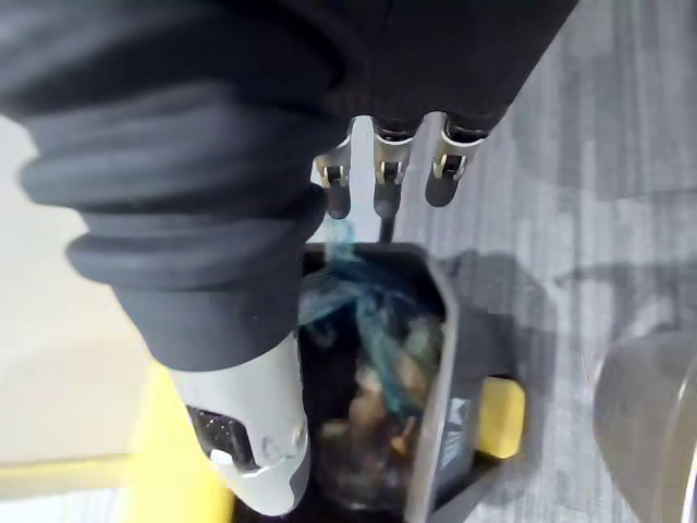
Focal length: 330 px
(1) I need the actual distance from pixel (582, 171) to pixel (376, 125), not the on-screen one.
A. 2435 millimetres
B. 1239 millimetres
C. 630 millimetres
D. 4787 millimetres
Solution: C
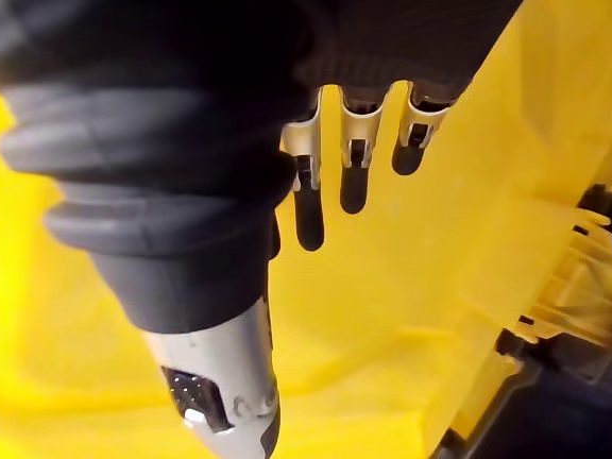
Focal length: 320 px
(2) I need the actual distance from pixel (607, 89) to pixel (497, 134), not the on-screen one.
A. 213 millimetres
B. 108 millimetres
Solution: B
